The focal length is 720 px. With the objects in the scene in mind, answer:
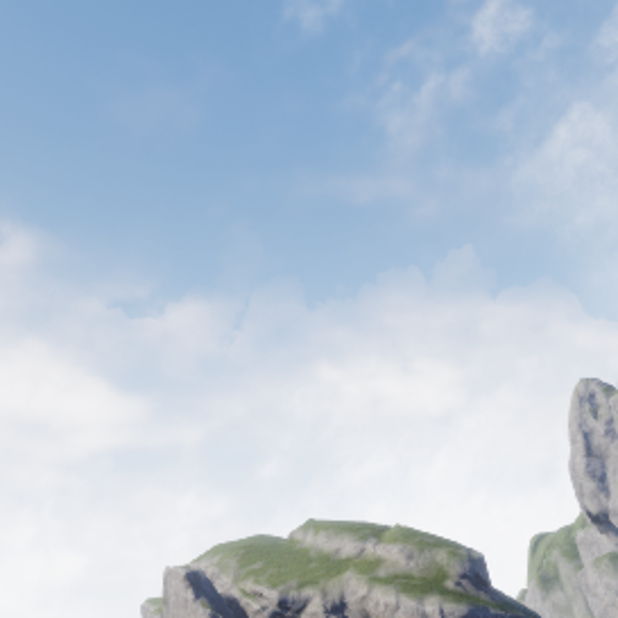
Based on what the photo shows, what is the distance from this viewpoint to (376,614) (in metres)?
76.3

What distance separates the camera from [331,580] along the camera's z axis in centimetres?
8064

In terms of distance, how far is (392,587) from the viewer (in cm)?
7698

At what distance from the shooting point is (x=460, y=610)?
72734 millimetres

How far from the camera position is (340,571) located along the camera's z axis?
82935 mm

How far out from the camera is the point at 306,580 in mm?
81992

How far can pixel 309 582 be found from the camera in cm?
8140

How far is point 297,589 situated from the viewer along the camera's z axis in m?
80.5
